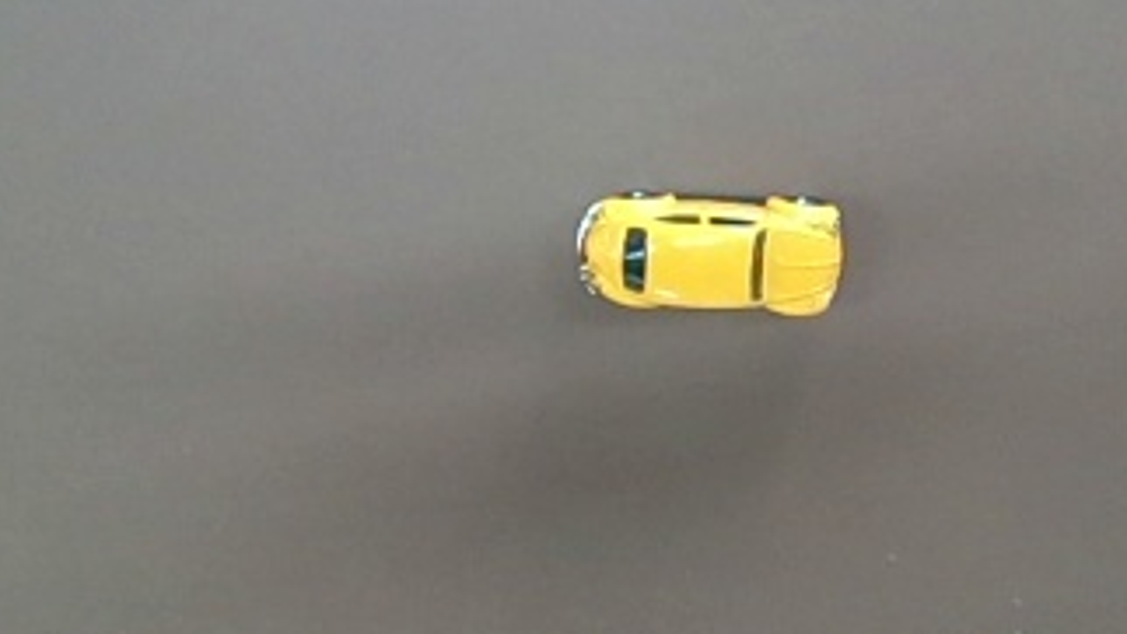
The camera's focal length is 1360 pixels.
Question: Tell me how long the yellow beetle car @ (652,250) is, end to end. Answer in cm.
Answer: It's about 10.8 cm long.

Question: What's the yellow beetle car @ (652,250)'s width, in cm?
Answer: The yellow beetle car @ (652,250): about 4.3 cm.

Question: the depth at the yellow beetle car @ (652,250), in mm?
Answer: Roughly 550 mm from the viewpoint.

